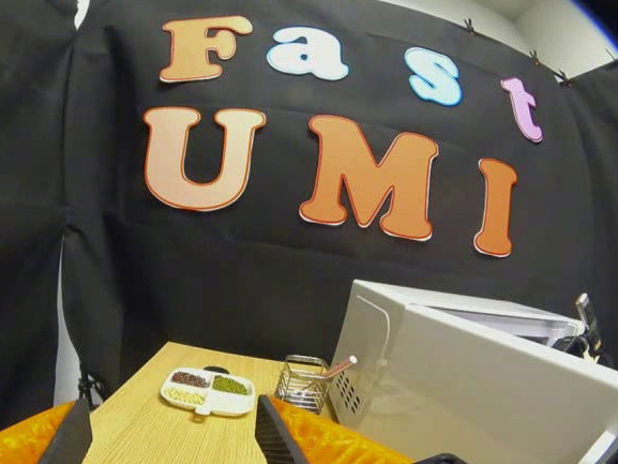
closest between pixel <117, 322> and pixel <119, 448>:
Pixel <119, 448>
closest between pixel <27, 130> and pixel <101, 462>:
Pixel <101, 462>
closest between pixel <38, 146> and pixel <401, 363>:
Pixel <401, 363>
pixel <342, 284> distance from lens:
89 cm
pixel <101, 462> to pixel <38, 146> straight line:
89 cm
